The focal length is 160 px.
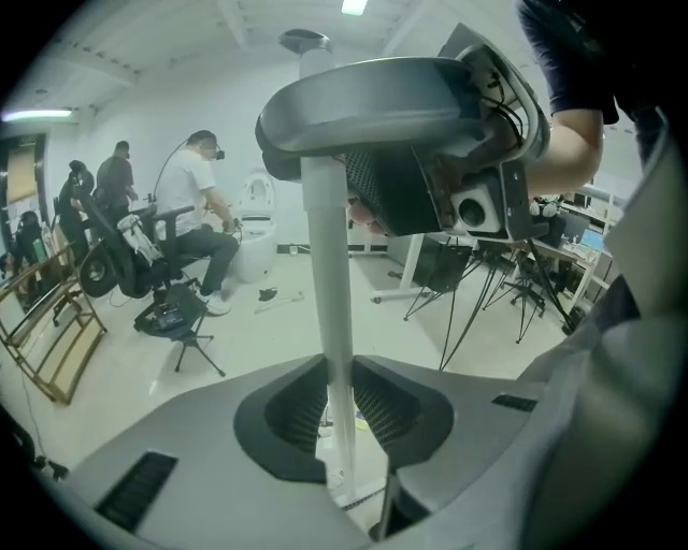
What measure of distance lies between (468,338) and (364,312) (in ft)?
2.544

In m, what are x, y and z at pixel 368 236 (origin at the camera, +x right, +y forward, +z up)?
(0.384, 2.094, 0.442)

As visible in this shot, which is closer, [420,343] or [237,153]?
[420,343]

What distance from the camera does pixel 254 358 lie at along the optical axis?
0.739 metres

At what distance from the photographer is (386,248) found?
218.1 centimetres

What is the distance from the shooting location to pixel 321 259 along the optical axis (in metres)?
0.068

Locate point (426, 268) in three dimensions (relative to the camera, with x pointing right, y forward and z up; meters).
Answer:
(0.813, 1.406, 0.021)

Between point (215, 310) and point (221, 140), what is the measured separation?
181.5cm

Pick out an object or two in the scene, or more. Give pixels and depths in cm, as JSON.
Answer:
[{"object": "white handle", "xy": [326, 248], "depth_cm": 6.7}]

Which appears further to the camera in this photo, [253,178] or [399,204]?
[253,178]

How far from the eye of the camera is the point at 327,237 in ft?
0.217

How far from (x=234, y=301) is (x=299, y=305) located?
0.512 meters

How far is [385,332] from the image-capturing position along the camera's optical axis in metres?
0.982

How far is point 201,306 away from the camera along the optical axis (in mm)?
554

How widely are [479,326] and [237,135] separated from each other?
295.6 centimetres

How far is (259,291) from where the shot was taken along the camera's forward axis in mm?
1229

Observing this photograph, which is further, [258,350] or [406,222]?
[258,350]

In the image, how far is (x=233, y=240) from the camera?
954 mm
